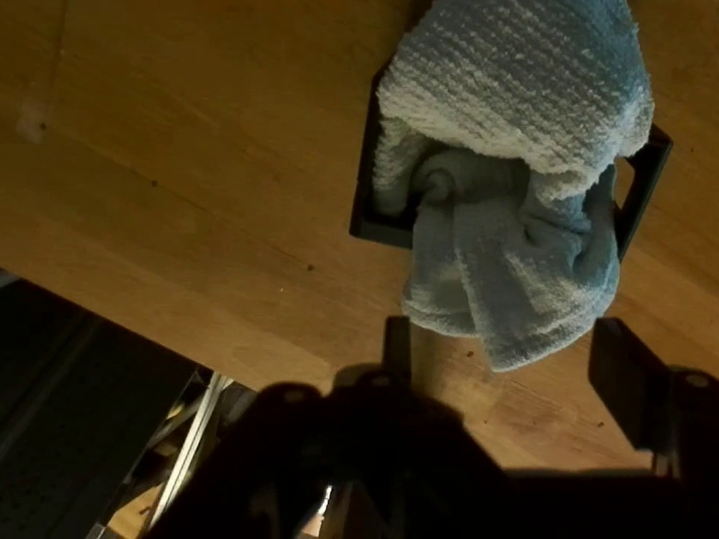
Give me the depth of the towel @ <513, 83>. (Unit: inches)
around 8.2 inches

Nearer to camera: the surface at <617, 399>, or the surface at <577, 319>?
the surface at <617, 399>

please estimate depth for the surface at <128, 197>
(Unit: inches)
around 17.6 inches

I'm trying to tell which is farther from the camera, the surface at <595, 346> or the surface at <392, 296>.
the surface at <392, 296>

What distance separates the surface at <345, 323> from the camera, in inches?
around 18.6 inches

How much distance separates the camera from the surface at <364, 337>, in inches?
around 18.7 inches

How far is it from the towel @ <513, 83> over to the surface at <128, 197>, in inches?
around 13.3 inches

Roughly how far is the surface at <595, 346> from the surface at <364, 337> in the actual scene, in inches?
around 12.9 inches

